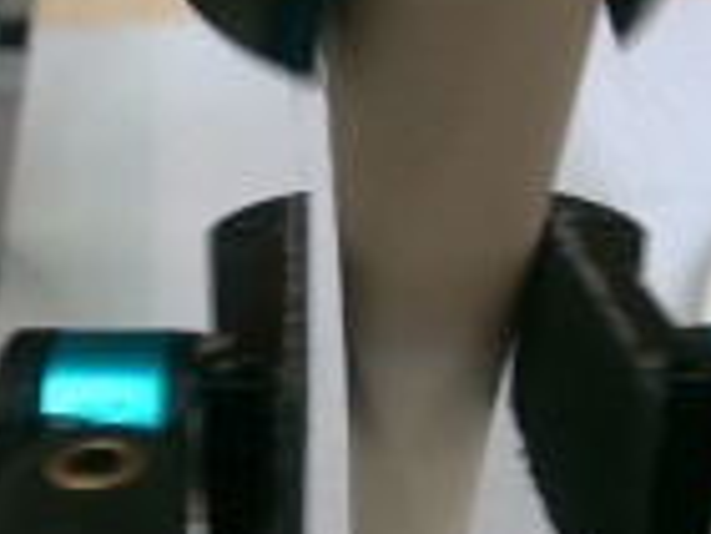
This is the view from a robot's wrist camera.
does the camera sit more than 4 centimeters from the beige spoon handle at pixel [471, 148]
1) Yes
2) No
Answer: 1)
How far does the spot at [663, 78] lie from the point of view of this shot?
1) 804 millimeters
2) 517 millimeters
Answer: 2)
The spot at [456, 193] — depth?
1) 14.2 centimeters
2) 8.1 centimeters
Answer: 2)
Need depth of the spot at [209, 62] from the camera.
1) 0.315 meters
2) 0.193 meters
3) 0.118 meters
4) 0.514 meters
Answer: 4)
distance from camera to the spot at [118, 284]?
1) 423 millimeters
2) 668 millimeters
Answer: 1)
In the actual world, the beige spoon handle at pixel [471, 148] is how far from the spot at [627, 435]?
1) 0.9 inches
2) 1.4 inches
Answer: 1)
